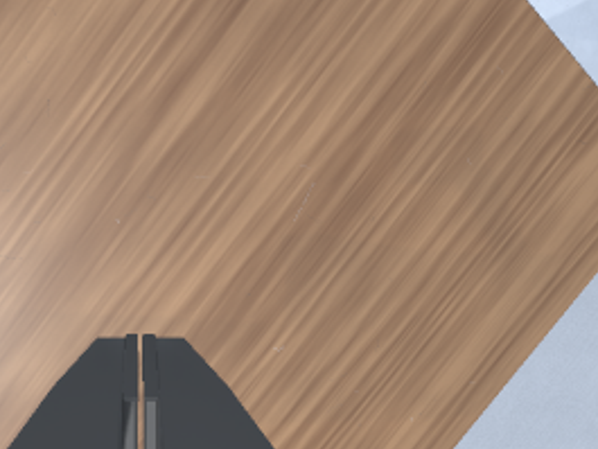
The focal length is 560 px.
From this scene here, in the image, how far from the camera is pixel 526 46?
0.298 m

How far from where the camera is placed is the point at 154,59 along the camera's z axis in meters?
0.212

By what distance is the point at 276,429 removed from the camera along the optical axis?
29.7cm

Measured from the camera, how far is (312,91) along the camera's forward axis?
25.0cm

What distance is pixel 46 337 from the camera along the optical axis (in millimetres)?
223

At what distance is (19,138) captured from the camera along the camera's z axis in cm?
19.4

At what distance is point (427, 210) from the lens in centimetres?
30.0

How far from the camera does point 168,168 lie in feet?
0.747
